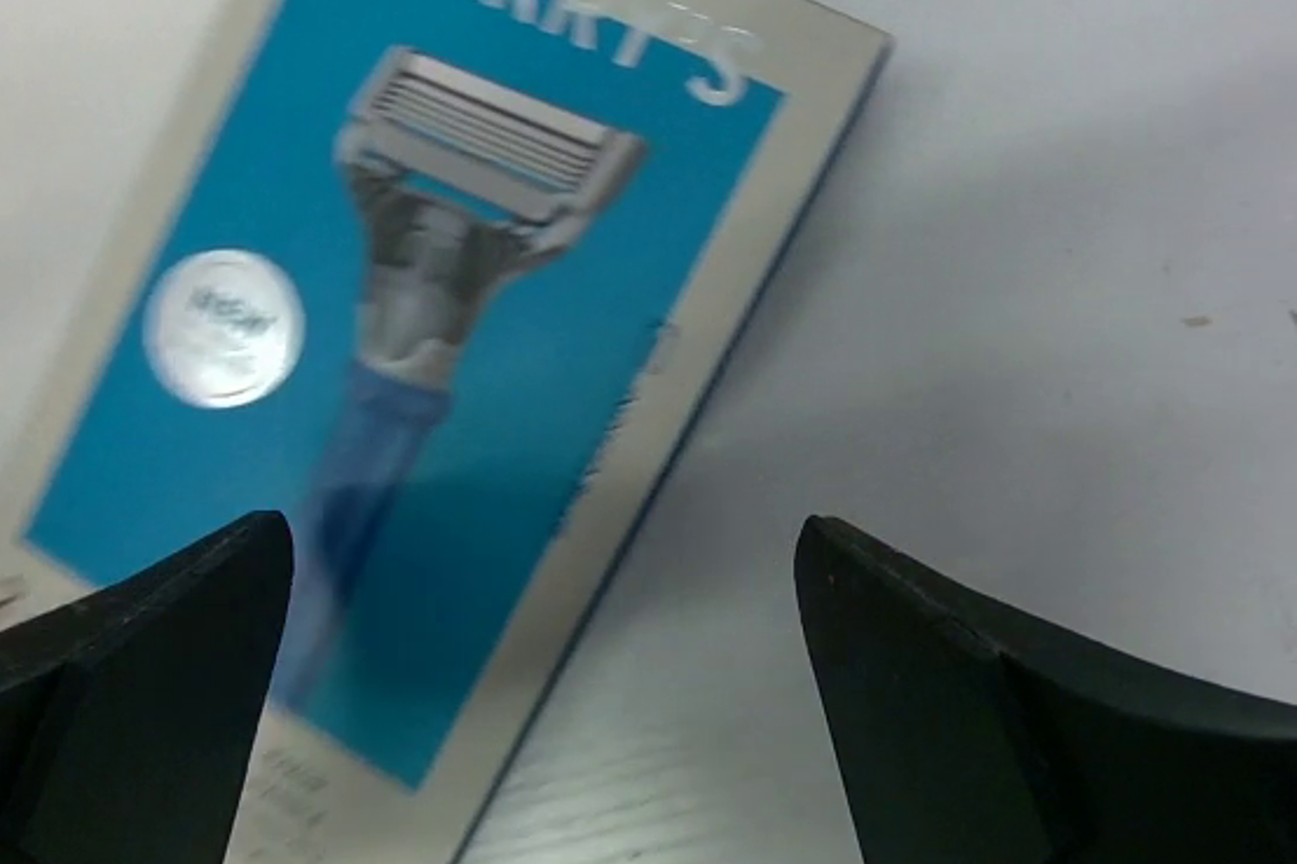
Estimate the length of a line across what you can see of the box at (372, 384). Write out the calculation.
True span: about 10.6 cm
Edge pixels: (111, 246), (634, 523)
Span in the image = sqrt((634 - 111)^2 + (523 - 246)^2) = 592 px
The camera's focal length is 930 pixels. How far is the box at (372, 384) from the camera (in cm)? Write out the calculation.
Distance from the camera = focal length * true span / span in the image = 930 * 10.6 / 592 = 16.7 cm
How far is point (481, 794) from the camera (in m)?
0.15
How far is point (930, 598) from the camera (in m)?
0.10
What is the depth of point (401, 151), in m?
0.15
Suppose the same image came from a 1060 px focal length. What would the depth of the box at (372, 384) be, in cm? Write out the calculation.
Distance from the camera = focal length * true span / span in the image = 1060 * 10.6 / 592 = 19.0 cm
